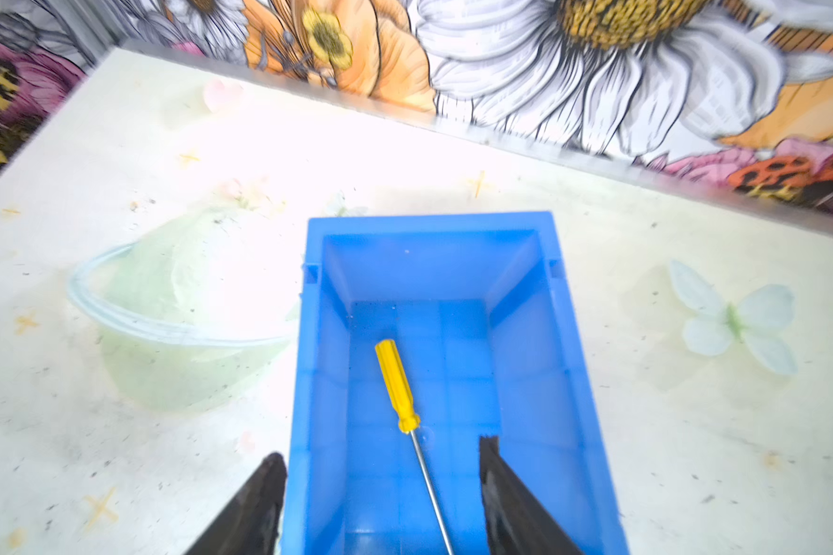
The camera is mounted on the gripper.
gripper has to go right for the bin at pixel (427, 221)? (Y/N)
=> Y.
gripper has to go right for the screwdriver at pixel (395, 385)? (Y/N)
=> Y.
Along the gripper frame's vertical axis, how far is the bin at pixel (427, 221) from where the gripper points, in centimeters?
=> You'd move 3.1 cm up.
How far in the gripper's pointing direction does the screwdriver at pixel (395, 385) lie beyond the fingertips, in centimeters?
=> About 13.1 cm, forward only.
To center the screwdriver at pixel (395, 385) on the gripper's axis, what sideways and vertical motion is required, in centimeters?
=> Go 1.3 cm right and 9.5 cm down.
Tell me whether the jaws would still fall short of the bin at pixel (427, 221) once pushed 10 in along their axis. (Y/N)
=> N.
